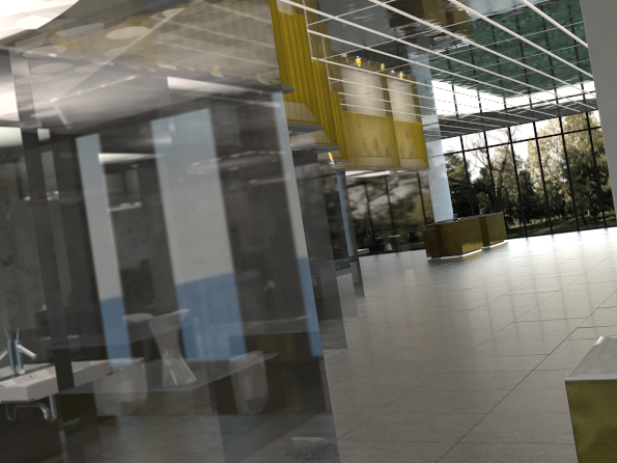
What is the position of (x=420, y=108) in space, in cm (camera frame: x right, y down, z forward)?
(391, -453, 3464)

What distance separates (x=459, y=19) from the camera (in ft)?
62.9

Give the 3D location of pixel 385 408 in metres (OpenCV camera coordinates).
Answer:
(0.82, 2.05, 10.81)

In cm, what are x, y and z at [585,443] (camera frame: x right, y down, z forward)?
(149, 120, 555)

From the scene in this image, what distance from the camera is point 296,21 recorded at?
1574 cm

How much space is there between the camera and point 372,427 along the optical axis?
991cm

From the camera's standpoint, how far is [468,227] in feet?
139

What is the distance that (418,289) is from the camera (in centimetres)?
2668

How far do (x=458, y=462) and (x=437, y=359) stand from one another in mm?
5663

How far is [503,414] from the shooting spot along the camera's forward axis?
9.95m

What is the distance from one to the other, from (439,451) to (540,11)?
13848mm

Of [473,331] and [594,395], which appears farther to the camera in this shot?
[473,331]

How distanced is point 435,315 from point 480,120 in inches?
1032

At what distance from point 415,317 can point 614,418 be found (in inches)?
563

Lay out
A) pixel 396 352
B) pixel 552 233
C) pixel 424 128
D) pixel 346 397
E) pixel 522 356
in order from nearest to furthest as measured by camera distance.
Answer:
pixel 346 397 < pixel 522 356 < pixel 396 352 < pixel 424 128 < pixel 552 233

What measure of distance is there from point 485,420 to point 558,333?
19.1ft

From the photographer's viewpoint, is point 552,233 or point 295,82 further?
point 552,233

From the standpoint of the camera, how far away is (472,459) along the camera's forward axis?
8.34 meters

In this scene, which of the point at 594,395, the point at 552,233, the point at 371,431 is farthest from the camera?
the point at 552,233

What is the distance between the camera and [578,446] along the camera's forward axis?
557 cm

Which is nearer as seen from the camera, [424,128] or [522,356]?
[522,356]

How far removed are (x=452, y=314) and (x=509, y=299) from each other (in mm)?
2073

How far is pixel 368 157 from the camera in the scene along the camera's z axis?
32.8m
